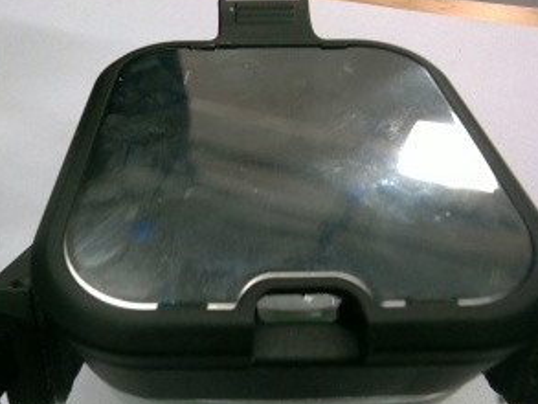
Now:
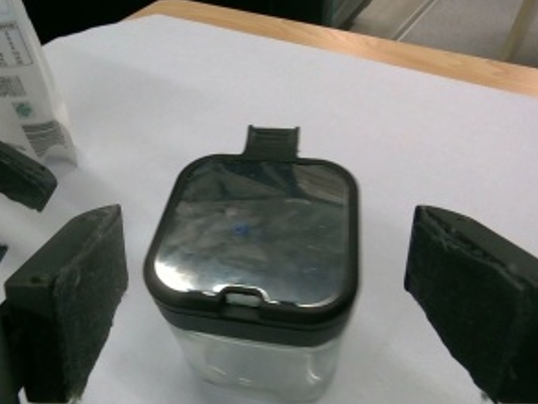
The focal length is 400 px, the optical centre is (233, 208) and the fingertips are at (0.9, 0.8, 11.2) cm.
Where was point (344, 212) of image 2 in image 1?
[449, 110]
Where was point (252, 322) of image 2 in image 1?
[340, 363]
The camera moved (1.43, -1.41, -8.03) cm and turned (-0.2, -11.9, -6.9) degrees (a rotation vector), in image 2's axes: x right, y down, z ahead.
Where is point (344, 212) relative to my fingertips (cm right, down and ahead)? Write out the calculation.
Match in image 1: (449, 110)
Lens distortion: small
Without the rotation = (449, 110) rotated by (0.2, 11.9, 6.9) degrees = (585, 129)
Shift in x = 585 − 344 = 241 px
Pixels from centre = 585 − 233 = 352 px
Depth = (focal length × move right − pixels from centre × move ahead) ÷ shift = (400 × 1.43 − 352 × (-8.03)) ÷ 241 = (572 − (-2826.56)) ÷ 241 = 3398.56 ÷ 241 = 14.1 cm
Right of the camera = (x − centre x) × depth ÷ focal length = (344 − 233) × 14.1 ÷ 400 = 3.9 cm
Down from the camera = (y − centre y) × depth ÷ focal length = (212 − 208) × 14.1 ÷ 400 = 0.1 cm
From the fingertips = (right, down, depth) − fingertips = (3.9, 0.1, 14.1) − (0.9, 0.8, 11.2) = (3.0, -0.7, 2.9) cm
Would closing now pinch that exact spot? no
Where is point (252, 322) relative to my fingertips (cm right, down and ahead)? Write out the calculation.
Match in image 1: (340, 363)
Lens distortion: small
Without the rotation = (340, 363) rotated by (0.2, 11.9, 6.9) degrees = (414, 391)
Shift in x = 414 − 252 = 162 px
Pixels from centre = 414 − 233 = 181 px
Depth = (focal length × move right − pixels from centre × move ahead) ÷ shift = (400 × 1.43 − 181 × (-8.03)) ÷ 162 = (572 − (-1453.43)) ÷ 162 = 2025.43 ÷ 162 = 12.5 cm
Right of the camera = (x − centre x) × depth ÷ focal length = (252 − 233) × 12.5 ÷ 400 = 0.6 cm
Down from the camera = (y − centre y) × depth ÷ focal length = (322 − 208) × 12.5 ÷ 400 = 3.6 cm
From the fingertips = (right, down, depth) − fingertips = (0.6, 3.6, 12.5) − (0.9, 0.8, 11.2) = (-0.3, 2.8, 1.3) cm
Would closing now pinch that exact spot? no
